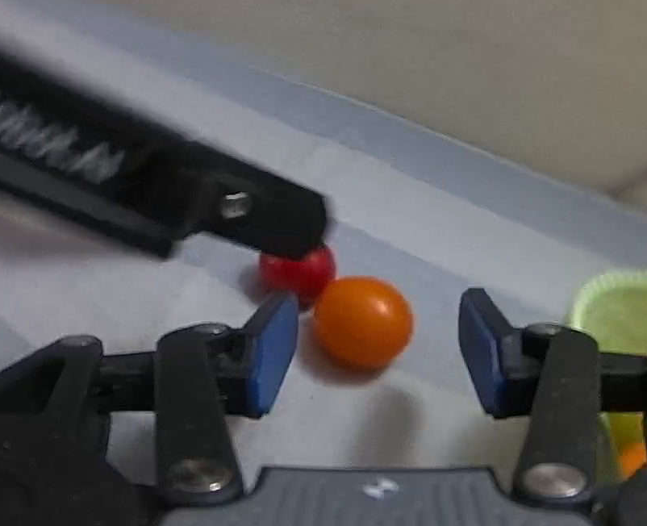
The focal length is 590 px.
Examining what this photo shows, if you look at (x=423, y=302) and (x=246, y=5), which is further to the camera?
(x=246, y=5)

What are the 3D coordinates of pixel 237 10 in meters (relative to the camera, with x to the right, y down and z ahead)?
(-0.056, -0.156, 0.350)

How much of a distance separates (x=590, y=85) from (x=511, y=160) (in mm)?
62

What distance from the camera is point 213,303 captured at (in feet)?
0.610

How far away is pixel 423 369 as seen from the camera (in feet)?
0.600

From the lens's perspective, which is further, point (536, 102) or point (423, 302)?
point (536, 102)

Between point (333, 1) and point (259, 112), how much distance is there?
9.1cm

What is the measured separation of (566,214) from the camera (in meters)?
0.288

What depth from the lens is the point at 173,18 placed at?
36.9cm

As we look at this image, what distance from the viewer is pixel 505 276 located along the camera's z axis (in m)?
0.233

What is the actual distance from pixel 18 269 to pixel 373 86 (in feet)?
0.791

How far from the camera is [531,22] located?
293 millimetres

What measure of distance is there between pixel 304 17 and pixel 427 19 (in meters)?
0.076

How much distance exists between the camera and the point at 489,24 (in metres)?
0.302

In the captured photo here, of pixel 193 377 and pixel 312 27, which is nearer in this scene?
pixel 193 377

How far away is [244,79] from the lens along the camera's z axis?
0.325 m

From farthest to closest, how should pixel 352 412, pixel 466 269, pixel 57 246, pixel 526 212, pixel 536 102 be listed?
pixel 536 102
pixel 526 212
pixel 466 269
pixel 57 246
pixel 352 412

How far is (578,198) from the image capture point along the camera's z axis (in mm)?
309

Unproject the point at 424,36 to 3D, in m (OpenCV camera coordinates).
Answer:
(0.057, -0.128, 0.320)

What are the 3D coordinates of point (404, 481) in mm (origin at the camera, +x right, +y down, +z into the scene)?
(8, 24, 61)

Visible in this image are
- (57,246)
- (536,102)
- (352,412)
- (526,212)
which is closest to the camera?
(352,412)

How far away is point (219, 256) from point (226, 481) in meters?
0.145

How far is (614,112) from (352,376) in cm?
23.3
